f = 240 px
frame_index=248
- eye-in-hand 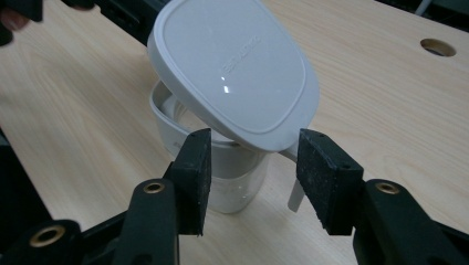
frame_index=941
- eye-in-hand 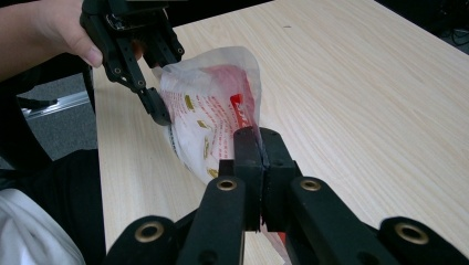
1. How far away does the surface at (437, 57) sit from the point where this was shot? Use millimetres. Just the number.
399
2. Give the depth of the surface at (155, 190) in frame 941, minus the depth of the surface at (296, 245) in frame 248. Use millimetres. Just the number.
100
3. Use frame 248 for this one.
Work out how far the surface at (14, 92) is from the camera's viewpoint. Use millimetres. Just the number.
285
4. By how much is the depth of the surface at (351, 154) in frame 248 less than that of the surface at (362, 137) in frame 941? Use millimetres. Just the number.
71
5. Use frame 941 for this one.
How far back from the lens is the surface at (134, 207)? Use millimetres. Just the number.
281
